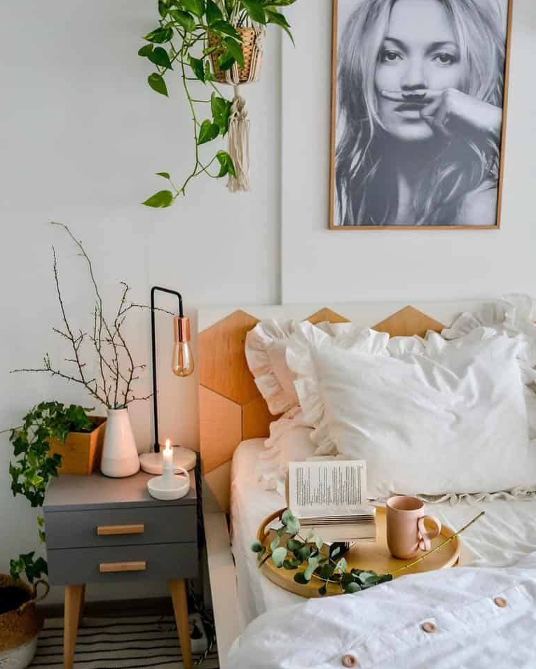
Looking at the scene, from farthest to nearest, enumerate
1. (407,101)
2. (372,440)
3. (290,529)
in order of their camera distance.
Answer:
(407,101) > (372,440) > (290,529)

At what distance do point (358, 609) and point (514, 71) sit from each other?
178 cm

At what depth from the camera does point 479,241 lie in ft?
8.36

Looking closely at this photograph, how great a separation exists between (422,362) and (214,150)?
0.88 metres

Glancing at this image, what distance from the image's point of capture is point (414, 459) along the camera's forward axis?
2050 millimetres

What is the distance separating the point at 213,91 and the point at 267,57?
0.20 meters

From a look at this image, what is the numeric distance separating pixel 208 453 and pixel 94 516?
0.43 m

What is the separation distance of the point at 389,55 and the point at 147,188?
2.70ft

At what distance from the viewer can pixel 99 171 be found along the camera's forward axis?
2.37 m

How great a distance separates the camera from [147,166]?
2384mm

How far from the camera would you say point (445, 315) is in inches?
99.7

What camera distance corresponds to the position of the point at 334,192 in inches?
96.1

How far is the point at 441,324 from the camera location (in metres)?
2.53

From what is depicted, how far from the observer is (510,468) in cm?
210

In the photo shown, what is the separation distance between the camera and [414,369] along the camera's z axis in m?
2.16

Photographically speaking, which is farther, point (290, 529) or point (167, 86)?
point (167, 86)

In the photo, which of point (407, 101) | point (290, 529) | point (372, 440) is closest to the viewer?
point (290, 529)

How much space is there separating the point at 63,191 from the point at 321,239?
0.79m

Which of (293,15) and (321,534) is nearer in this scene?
(321,534)

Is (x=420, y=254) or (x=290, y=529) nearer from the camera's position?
(x=290, y=529)

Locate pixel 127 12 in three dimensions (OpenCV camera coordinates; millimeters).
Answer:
(-400, -922, 2298)

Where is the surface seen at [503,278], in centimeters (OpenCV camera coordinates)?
(77, -18, 259)

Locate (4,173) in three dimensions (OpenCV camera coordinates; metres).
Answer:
(-0.77, -0.47, 2.35)
